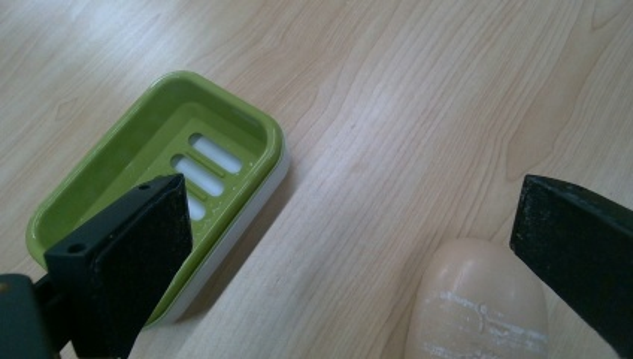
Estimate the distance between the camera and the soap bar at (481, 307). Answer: ~14.3 cm.
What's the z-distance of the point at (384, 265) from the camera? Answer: ~17.8 cm.
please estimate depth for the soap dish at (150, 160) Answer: ~20.1 cm.
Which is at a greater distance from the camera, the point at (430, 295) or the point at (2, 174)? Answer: The point at (2, 174).
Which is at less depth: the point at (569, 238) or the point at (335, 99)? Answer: The point at (569, 238).
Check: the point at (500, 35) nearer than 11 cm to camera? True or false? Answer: False.
